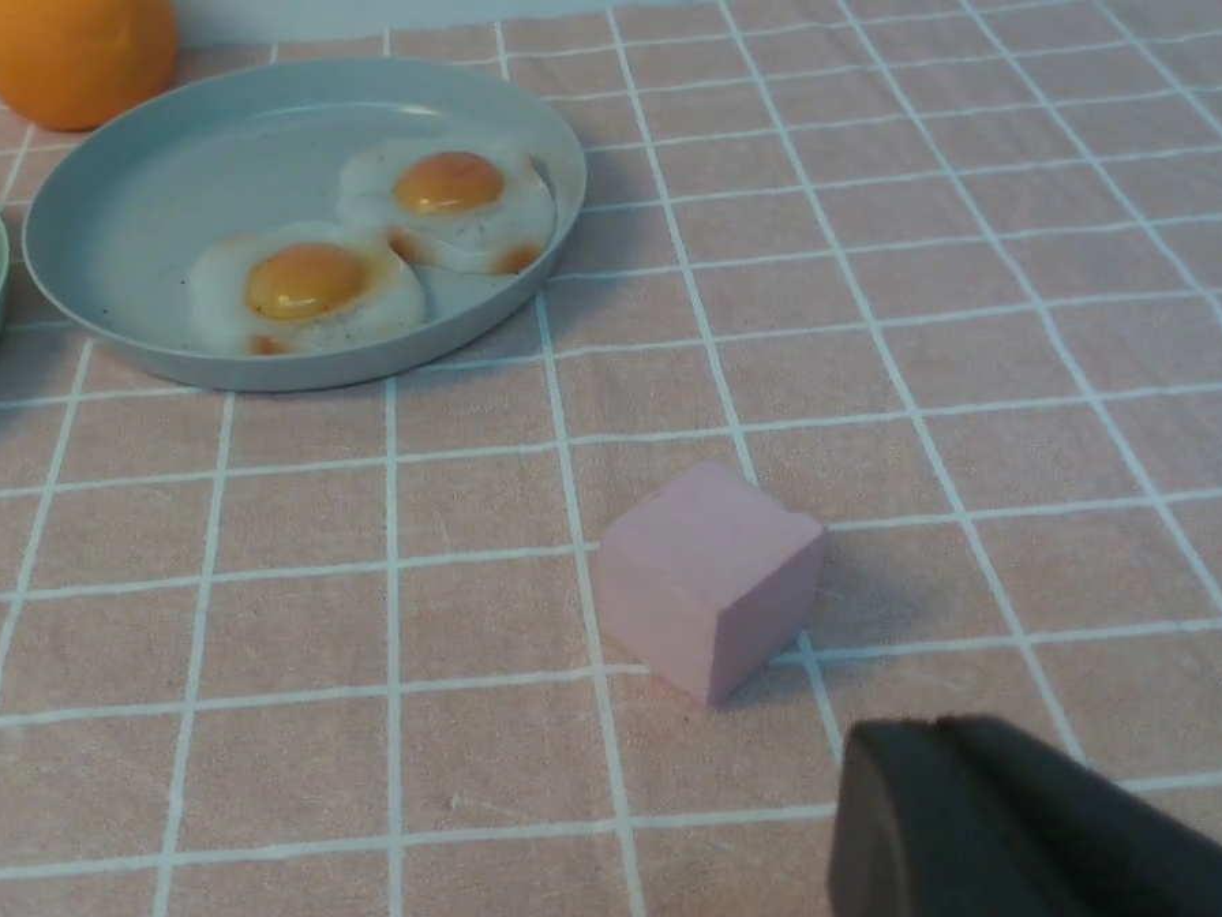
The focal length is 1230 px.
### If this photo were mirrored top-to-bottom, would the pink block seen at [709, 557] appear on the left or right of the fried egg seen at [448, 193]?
right

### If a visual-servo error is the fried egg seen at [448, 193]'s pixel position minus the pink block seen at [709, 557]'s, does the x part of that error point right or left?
left

